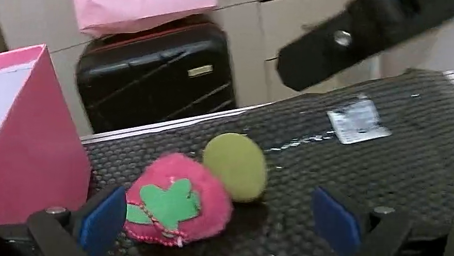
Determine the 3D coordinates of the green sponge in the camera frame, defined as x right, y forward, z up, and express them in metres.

(0.013, 0.238, -0.041)

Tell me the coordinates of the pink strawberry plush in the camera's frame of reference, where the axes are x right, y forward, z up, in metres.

(-0.020, 0.212, -0.058)

